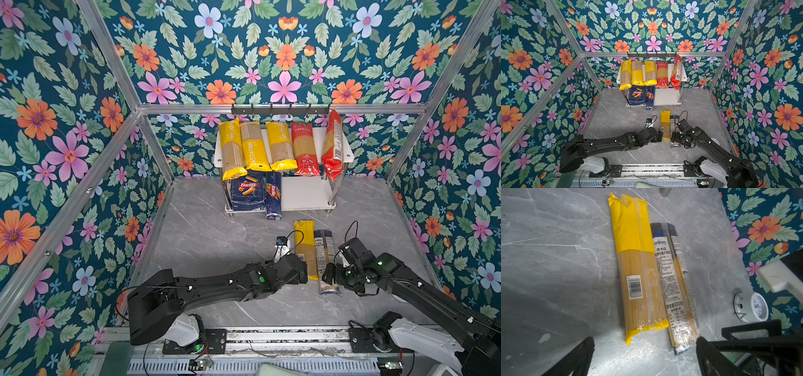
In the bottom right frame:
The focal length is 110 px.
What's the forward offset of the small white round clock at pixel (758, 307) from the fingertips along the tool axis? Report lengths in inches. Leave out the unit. 7.4
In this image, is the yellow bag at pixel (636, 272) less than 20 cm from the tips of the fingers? yes
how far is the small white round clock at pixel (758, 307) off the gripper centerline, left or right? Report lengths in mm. 344 to the right
